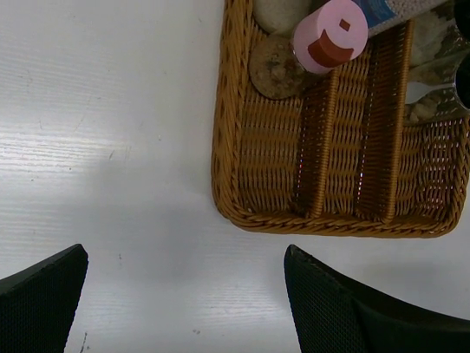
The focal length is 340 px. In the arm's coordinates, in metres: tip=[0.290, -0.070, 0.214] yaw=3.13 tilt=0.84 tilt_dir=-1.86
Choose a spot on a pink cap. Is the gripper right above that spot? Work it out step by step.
Pink cap: at (328, 35)
Going straight down, the gripper lands at: (133, 212)
Gap right in the image ≈ 0.133 m
Gap up in the image ≈ 0.142 m
Image right, in the arm's axes = (cos(yaw), sin(yaw)) = (cos(3.13), sin(3.13)) = (-1.000, 0.012)
Image up, in the arm's axes = (-sin(yaw), cos(yaw)) = (-0.012, -1.000)
Move = gap right × image right + gap up × image up = 0.133 × (-1.000, 0.012) + 0.142 × (-0.012, -1.000) = (-0.135, -0.140) m
New position = tip + move = (0.290, -0.070) + (-0.135, -0.140) = (0.155, -0.210) m
Length of the move = √((-0.135)² + (-0.140)²) = 0.194 m
Lined up (within 0.02 m)? 0.194 ≥ 0.02, so no
